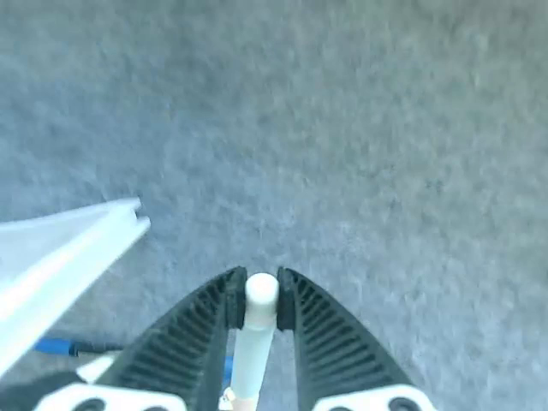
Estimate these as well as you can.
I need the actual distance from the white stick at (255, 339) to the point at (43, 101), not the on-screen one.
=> 0.255 m
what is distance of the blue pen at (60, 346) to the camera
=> 0.254 m
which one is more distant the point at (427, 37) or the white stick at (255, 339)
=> the point at (427, 37)
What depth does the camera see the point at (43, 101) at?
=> 0.283 m
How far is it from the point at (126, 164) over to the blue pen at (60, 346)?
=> 0.127 m
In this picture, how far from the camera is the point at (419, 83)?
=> 0.256 m
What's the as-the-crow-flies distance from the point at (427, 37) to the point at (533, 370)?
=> 0.220 m
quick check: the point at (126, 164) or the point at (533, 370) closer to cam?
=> the point at (533, 370)
